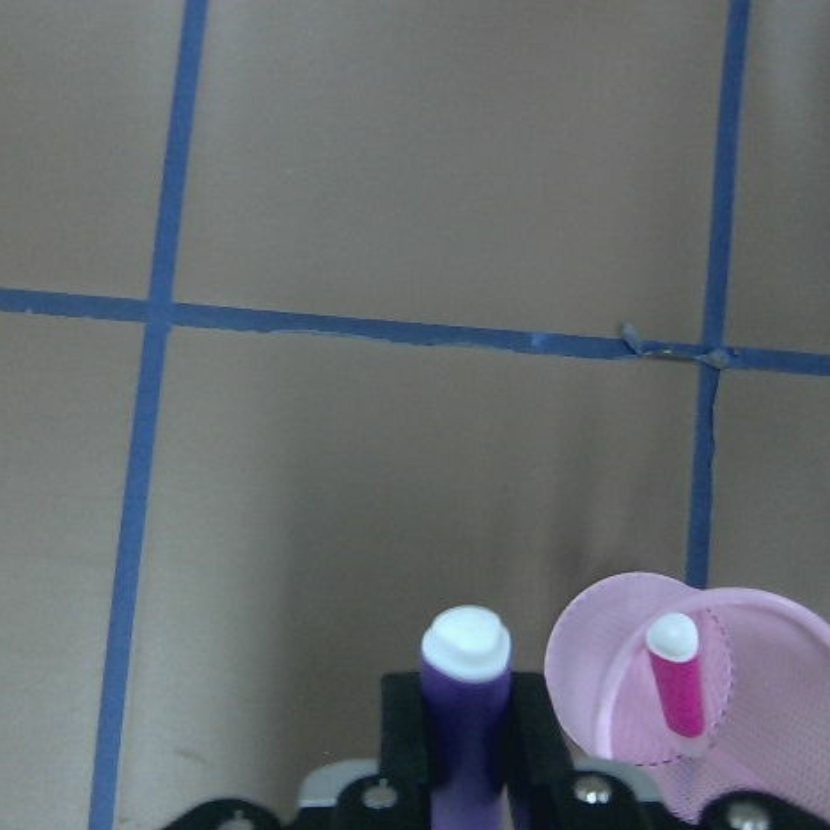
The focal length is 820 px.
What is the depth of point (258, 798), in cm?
34.7
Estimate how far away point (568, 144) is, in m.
0.376
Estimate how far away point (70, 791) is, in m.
0.344
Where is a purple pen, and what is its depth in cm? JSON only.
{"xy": [467, 646], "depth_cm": 13.8}
